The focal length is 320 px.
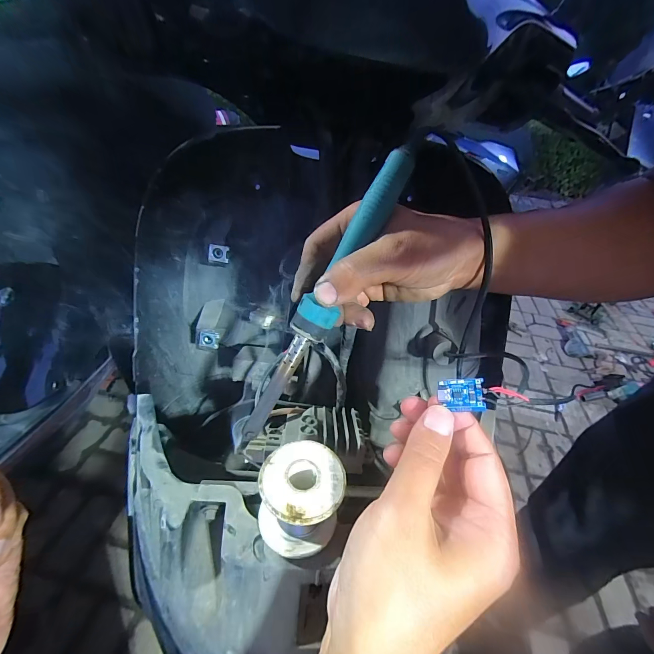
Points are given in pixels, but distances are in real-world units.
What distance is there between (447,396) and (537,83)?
1.015 ft

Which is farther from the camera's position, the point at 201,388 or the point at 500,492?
the point at 201,388

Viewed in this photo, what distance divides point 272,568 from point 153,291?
0.270 m

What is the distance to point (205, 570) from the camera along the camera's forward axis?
0.232m

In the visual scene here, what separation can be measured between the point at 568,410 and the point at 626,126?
143.2 cm

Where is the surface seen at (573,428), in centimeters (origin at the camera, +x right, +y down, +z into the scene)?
(91.2, 37.6, 118.6)

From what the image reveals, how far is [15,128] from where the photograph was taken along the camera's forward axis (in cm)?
47.0

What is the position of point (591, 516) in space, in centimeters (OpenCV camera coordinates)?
(36.9, 26.4, 44.7)

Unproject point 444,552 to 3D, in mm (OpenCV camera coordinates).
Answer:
(58, 112, 160)

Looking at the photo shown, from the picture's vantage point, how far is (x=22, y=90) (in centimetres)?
42.9

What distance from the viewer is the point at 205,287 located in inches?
13.91

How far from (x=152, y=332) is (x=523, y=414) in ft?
4.303

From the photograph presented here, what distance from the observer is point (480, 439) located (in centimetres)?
19.5

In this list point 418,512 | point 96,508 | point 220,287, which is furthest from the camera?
point 96,508

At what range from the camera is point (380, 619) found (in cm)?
14.7

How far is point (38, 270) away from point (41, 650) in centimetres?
87.0

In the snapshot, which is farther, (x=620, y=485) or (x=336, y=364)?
(x=620, y=485)

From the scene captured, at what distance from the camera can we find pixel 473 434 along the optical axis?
198 mm

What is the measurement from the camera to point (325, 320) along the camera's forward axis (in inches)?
8.25

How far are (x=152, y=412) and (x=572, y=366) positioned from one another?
1.677 meters

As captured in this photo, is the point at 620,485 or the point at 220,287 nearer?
the point at 220,287

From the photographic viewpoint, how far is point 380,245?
0.635 feet

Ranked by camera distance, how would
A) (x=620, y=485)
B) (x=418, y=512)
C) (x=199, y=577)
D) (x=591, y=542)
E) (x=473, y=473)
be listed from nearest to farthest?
(x=418, y=512) < (x=473, y=473) < (x=199, y=577) < (x=620, y=485) < (x=591, y=542)
